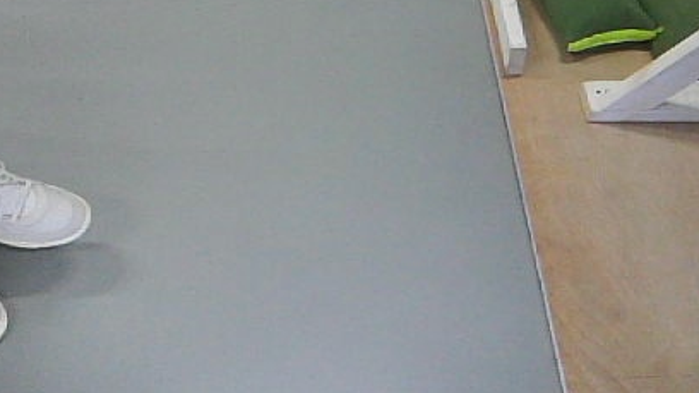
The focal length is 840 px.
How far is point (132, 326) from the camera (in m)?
1.402
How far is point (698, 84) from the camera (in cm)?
166.0
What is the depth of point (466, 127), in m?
1.647
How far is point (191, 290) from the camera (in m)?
1.438
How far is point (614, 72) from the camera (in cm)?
172.7
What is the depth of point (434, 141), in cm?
163.2
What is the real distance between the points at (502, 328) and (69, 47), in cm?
107.1
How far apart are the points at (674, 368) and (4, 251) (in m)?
1.140
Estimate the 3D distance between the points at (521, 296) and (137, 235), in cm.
67.6
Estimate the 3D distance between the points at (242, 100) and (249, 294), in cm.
44.0
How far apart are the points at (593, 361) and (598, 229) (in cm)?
25.2
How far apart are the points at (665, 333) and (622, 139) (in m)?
0.405
